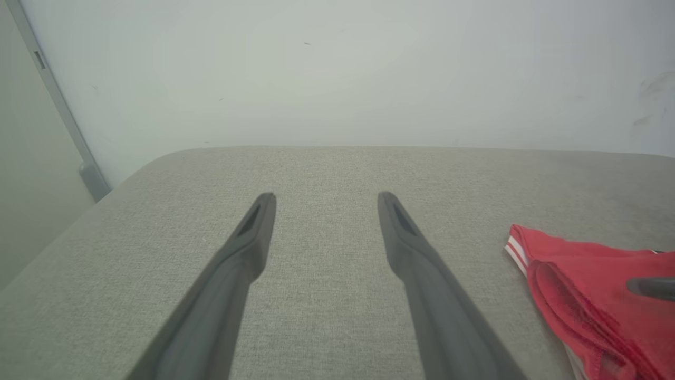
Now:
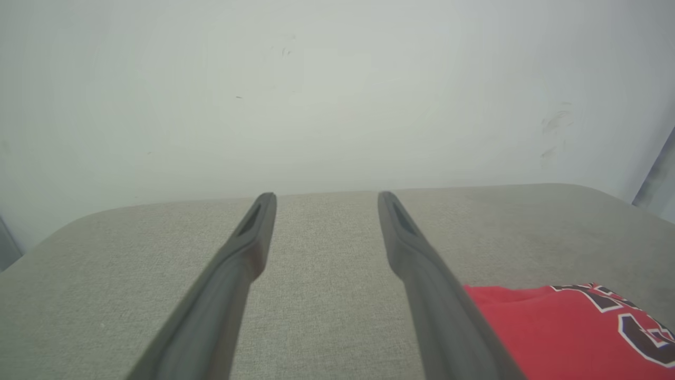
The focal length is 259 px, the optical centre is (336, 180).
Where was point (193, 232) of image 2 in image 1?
[270, 168]
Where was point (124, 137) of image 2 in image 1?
[198, 80]
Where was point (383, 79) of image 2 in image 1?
[464, 22]
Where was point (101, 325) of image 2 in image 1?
[200, 238]
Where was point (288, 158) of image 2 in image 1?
[352, 108]
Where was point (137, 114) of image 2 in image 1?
[211, 57]
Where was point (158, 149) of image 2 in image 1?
[229, 92]
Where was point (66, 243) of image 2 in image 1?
[157, 170]
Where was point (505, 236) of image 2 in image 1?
[596, 199]
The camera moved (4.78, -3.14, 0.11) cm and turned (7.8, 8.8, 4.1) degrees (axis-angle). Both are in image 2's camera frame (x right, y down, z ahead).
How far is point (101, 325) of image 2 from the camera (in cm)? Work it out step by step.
In image 1: (200, 238)
Lens distortion: too large to triangulate
Depth by eye ≈ 23.0 cm
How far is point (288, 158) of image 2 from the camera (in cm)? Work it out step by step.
In image 1: (352, 108)
Lens distortion: small
With the camera's turn undone = (352, 108) rotated by (-7.8, -8.8, -4.1) degrees = (308, 145)
Parallax in x = 308 − 288 = 20 px
Pixels from centre = 308 − 336 = -28 px
Depth = (focal length × move right − pixels from centre × move ahead) ÷ parallax = (259 × 4.78 − (-28) × 0.11) ÷ 20 = (1238.02 − (-3.08)) ÷ 20 = 1241.1 ÷ 20 = 62.1 cm
